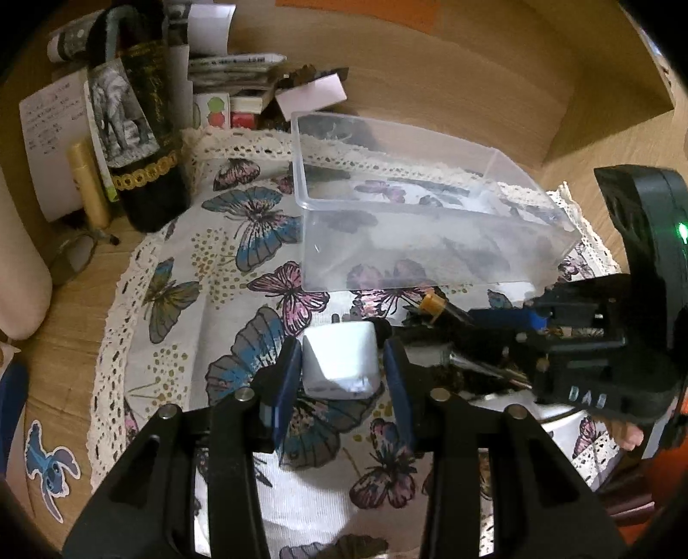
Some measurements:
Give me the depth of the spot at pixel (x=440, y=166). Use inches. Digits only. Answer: 11.9
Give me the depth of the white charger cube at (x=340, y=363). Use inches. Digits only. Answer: 3.9
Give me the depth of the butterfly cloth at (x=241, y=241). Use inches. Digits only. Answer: 7.5
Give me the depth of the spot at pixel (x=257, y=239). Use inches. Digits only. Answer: 7.6
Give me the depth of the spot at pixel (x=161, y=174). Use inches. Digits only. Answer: 6.5
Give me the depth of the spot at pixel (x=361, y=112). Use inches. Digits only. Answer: 12.5
